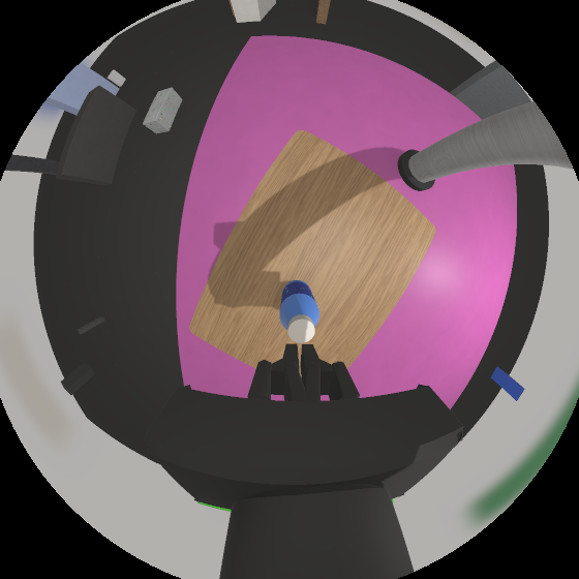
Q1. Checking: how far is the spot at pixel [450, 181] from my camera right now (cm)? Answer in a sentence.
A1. Along the camera's viewing axis, the spot at pixel [450, 181] is 28.7 cm out.

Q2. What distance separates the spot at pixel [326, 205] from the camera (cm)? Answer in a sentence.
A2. The spot at pixel [326, 205] has a depth from the camera of 31.3 cm.

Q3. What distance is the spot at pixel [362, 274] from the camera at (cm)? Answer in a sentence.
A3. In camera coordinates, the spot at pixel [362, 274] has a depth of 34.4 cm.

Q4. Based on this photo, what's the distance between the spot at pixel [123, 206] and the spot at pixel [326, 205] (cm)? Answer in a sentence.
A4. A straight line from the spot at pixel [123, 206] to the spot at pixel [326, 205] would be 165.7 cm long.

